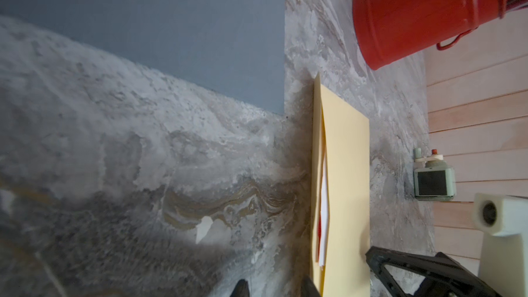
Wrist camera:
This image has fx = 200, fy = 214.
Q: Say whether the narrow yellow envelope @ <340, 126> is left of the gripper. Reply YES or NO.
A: NO.
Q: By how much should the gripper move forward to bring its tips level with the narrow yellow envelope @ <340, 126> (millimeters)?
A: Approximately 122 mm.
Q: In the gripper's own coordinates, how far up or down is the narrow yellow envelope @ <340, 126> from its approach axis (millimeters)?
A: Up: 42 mm.
